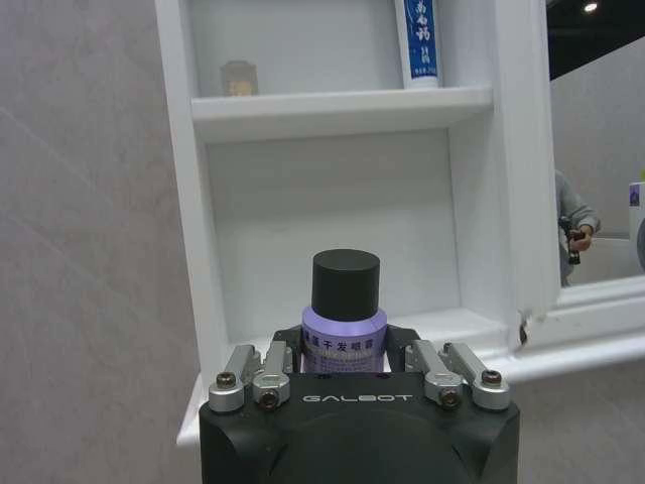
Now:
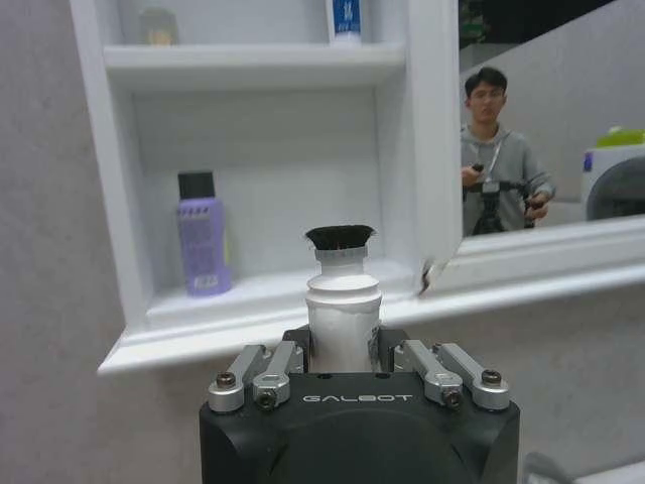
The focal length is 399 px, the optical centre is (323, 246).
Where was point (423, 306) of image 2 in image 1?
[520, 363]
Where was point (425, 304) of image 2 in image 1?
[522, 361]
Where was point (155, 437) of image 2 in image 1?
out of view
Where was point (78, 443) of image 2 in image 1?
out of view
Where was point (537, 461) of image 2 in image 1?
out of view
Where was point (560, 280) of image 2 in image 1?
out of view
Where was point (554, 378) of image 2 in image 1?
out of view
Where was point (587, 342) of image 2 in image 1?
out of view
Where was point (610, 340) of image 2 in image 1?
out of view
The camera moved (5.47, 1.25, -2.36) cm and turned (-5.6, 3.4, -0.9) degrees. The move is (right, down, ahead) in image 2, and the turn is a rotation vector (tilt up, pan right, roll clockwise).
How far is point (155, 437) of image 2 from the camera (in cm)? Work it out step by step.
Same point in image 1: out of view, so can't triangulate
Depth ≈ 45.3 cm
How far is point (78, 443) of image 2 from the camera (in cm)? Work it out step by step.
Same point in image 1: out of view, so can't triangulate
Depth ≈ 43.7 cm
